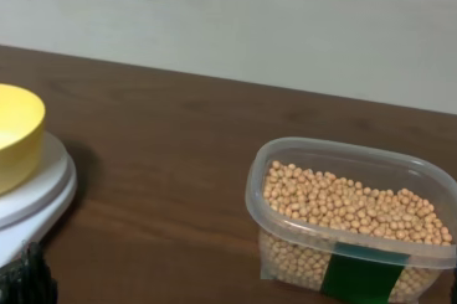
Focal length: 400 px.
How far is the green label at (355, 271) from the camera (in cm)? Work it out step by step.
Real span ≈ 4.5 cm
Endpoints: (329, 263), (393, 284)
Span in pixels = sqrt((393 - 329)^2 + (284 - 263)^2) = 67 px
Depth = focal length * real span / span in pixels = 400 * 4.5 / 67 = 26.9 cm
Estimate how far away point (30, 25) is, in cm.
61.0
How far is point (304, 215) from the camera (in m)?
0.264
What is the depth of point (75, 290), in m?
0.277
